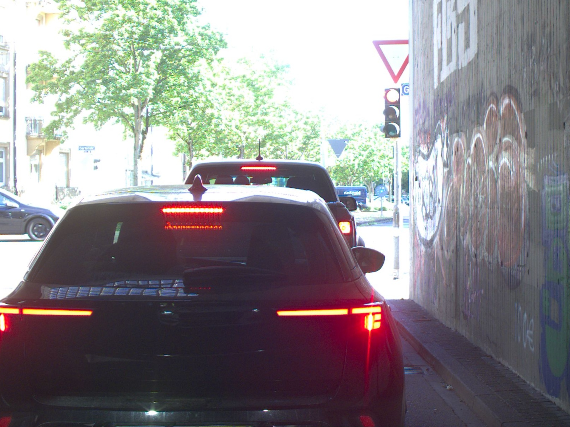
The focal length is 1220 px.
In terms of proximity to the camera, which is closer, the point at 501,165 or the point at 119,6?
the point at 501,165

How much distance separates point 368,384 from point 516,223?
518cm

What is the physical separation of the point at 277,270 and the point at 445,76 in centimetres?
906

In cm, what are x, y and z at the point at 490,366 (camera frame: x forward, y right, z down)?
(1010, 170, 126)

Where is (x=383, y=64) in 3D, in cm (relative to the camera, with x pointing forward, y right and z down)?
(1985, 161, -241)

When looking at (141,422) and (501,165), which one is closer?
(141,422)

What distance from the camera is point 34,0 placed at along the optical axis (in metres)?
61.8

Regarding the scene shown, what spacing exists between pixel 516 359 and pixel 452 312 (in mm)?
3502

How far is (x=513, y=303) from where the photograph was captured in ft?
32.1

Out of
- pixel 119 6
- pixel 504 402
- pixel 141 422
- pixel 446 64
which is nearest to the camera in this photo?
pixel 141 422

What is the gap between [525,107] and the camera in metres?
9.30

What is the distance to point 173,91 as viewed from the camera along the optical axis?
57045 millimetres

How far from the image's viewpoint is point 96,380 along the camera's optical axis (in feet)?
15.2

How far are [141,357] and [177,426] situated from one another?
0.29 m

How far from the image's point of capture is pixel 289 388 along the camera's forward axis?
15.0ft

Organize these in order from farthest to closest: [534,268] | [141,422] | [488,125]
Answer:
[488,125] > [534,268] > [141,422]

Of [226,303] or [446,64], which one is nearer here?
[226,303]

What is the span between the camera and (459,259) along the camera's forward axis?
12686 mm

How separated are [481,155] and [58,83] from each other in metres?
55.4

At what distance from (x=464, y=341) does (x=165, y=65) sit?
44.1 meters

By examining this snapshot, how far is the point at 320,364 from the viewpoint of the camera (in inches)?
184

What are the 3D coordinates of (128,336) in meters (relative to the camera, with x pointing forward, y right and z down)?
(4.77, -0.61, 0.48)

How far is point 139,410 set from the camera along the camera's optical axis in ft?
14.8
